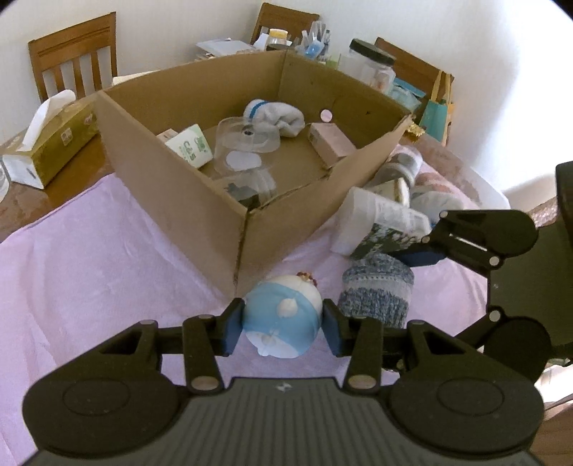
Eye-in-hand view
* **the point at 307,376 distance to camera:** 0.18m.
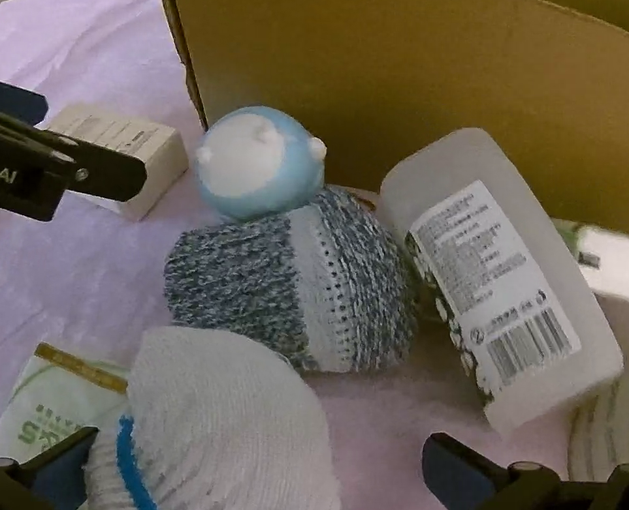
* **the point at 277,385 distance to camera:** 0.11m.
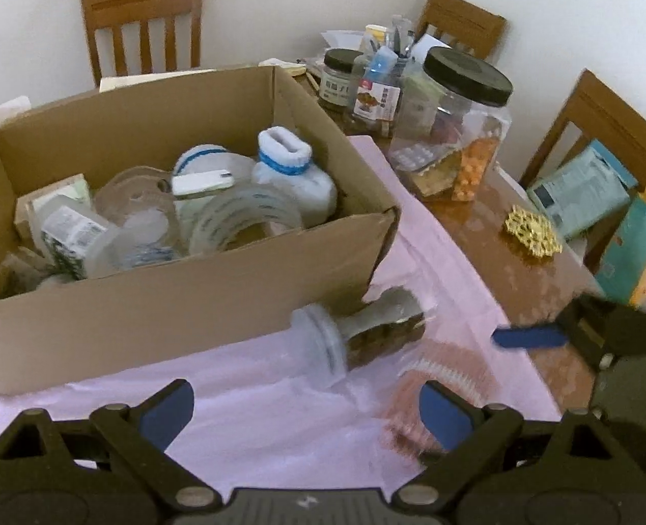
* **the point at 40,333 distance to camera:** 0.16m.
